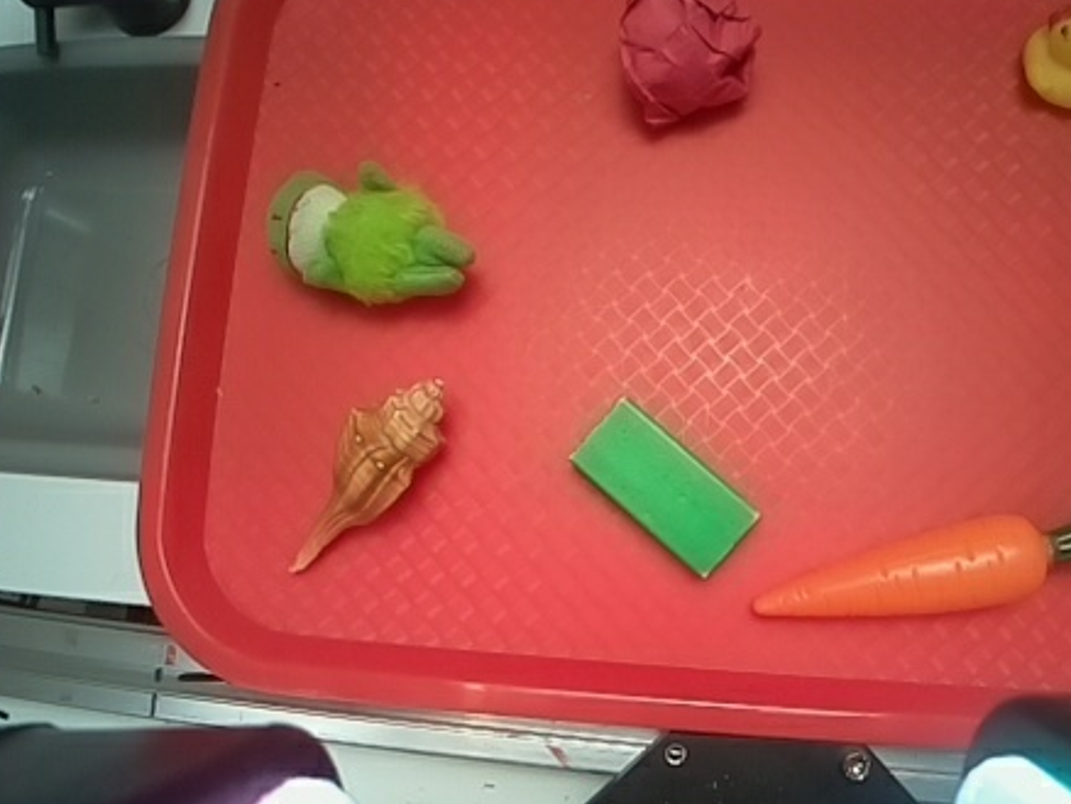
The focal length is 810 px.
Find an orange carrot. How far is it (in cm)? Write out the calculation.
Position in the image: (989, 560)
Opposite edges: (941, 528), (958, 609)
Apparent size = √((958 - 941)² + (609 - 528)²) = 83 px
Physical size ≈ 2.7 cm
Distance = focal length × physical size / apparent size = 810 × 2.7 / 83 = 26.3 cm
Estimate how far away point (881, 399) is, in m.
0.285
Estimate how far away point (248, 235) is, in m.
0.303
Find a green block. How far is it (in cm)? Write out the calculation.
Position in the image: (656, 480)
Opposite edges: (598, 428), (733, 548)
Apparent size = √((733 - 598)² + (548 - 428)²) = 181 px
Physical size ≈ 6.0 cm
Distance = focal length × physical size / apparent size = 810 × 6.0 / 181 = 26.9 cm
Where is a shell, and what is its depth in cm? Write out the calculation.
Position in the image: (385, 443)
Opposite edges: (338, 452), (396, 500)
Apparent size = √((396 - 338)² + (500 - 452)²) = 75 px
Physical size ≈ 2.4 cm
Distance = focal length × physical size / apparent size = 810 × 2.4 / 75 = 25.9 cm
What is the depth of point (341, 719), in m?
0.289
